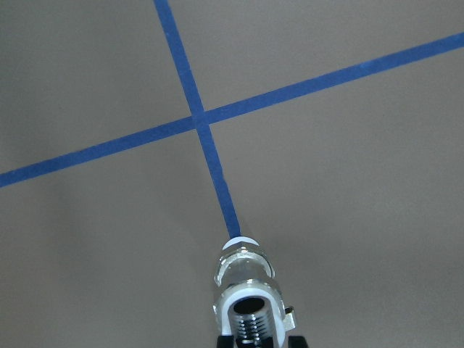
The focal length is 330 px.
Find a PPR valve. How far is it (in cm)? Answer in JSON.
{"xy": [251, 313], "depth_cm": 18.7}
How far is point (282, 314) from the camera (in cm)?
20.7
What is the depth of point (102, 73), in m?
0.246
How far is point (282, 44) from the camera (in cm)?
23.9
